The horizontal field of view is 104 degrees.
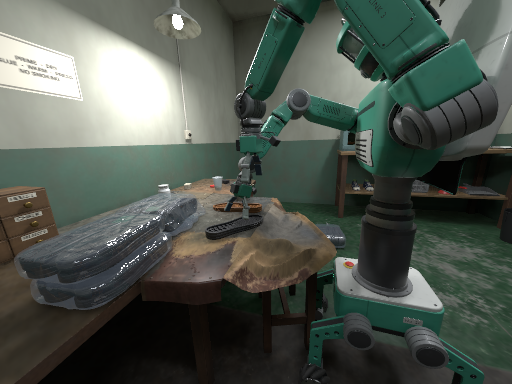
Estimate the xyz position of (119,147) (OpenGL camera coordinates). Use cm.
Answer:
(-83.9, 27.3, -122.3)

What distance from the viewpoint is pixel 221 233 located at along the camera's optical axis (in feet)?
2.492

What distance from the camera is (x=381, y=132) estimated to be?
48.8 centimetres

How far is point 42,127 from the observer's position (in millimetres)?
879

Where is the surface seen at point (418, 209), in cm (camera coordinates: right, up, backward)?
(211.4, -22.8, -258.8)

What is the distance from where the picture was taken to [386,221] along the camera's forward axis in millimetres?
644

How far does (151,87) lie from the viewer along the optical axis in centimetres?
143.9

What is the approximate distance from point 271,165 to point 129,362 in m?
2.554

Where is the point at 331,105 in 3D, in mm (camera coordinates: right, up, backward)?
(319, 366, -841)

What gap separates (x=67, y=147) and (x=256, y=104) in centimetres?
100.4

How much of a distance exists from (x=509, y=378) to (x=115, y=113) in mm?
2217

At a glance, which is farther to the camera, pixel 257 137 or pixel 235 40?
pixel 235 40

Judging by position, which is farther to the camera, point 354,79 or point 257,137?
point 354,79

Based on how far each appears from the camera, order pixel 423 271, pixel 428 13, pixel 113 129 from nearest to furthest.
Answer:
pixel 428 13 → pixel 113 129 → pixel 423 271

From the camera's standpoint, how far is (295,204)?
9.685ft

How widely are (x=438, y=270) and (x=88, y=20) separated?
2620 millimetres

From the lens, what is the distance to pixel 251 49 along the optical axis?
270.5cm

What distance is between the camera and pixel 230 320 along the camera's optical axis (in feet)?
3.474

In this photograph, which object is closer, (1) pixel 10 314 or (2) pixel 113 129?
(1) pixel 10 314

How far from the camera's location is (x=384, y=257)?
66.1 centimetres

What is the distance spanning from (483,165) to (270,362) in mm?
3045

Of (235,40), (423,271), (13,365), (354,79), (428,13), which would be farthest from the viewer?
(235,40)

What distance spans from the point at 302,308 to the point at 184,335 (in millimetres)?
632
